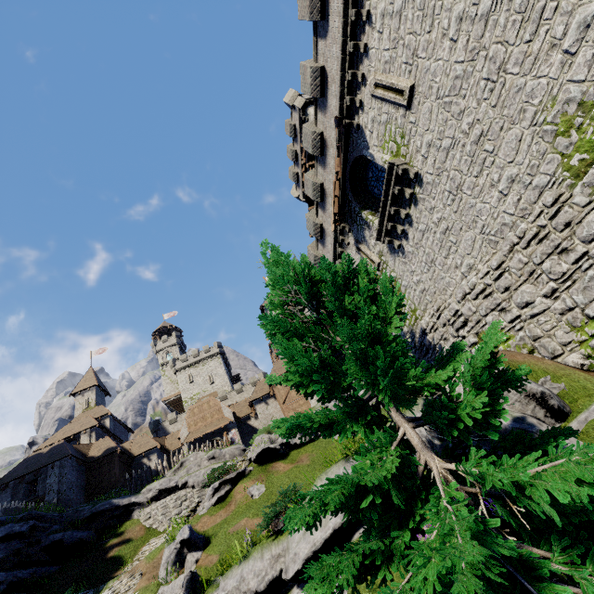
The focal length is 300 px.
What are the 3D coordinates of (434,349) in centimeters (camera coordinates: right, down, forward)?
(674, 256, 1452)

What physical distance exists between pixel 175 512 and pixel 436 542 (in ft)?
87.7

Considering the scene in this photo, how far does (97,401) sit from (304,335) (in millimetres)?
53698

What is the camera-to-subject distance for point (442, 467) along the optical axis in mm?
3844

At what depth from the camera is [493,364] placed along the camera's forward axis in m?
3.77

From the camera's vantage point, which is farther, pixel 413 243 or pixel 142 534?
pixel 142 534

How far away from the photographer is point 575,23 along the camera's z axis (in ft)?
22.0

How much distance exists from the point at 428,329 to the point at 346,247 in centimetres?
812

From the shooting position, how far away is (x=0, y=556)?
17.6 metres

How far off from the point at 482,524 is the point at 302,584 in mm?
8586

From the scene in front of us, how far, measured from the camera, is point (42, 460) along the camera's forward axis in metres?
28.8

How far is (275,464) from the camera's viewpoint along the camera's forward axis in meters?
19.9

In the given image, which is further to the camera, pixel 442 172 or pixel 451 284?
pixel 451 284

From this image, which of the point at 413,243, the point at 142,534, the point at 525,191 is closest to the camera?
the point at 525,191

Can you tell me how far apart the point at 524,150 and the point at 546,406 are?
22.8 ft

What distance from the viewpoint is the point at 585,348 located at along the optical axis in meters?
8.09

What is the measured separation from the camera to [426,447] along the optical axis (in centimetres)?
402

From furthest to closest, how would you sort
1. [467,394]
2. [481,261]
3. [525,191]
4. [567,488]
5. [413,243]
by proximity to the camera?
1. [413,243]
2. [481,261]
3. [525,191]
4. [467,394]
5. [567,488]

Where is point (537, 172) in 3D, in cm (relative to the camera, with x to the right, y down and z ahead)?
(682, -353, 841)

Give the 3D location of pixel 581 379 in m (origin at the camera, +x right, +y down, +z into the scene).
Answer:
(7.05, 2.04, 7.36)

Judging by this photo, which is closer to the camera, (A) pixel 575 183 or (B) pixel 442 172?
(A) pixel 575 183

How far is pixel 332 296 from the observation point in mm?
5082

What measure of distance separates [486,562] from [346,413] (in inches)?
96.8
